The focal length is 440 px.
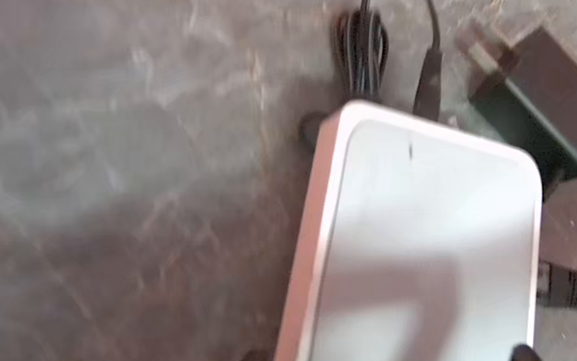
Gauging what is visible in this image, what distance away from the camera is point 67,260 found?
133 mm

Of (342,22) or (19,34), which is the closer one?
(19,34)

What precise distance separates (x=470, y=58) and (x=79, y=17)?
0.142 meters

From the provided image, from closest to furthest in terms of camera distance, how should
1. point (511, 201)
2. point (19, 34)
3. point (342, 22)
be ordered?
point (511, 201)
point (19, 34)
point (342, 22)

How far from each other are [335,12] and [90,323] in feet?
0.390

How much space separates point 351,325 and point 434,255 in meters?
0.027

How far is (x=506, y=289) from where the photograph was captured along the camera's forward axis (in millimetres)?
118

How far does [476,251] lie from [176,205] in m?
0.087

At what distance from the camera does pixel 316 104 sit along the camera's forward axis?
0.155 meters

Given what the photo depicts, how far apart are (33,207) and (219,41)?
2.64 inches

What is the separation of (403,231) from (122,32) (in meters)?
0.103

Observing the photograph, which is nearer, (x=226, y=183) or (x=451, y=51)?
(x=226, y=183)

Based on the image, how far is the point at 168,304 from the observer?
5.32 inches

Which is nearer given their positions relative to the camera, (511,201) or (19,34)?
(511,201)

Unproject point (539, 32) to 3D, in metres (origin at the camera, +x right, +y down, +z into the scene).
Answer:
(0.100, -0.055, 0.153)

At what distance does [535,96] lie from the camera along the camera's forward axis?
0.483 ft

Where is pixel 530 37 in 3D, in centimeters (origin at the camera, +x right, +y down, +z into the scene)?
(9.7, -5.3, 15.5)

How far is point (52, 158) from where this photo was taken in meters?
0.137

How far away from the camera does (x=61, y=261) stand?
0.133m

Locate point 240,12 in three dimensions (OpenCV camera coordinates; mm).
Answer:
(-16, -55, 156)

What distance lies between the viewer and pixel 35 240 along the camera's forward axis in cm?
13.2

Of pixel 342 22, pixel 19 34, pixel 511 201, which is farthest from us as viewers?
pixel 342 22

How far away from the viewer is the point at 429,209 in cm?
11.5
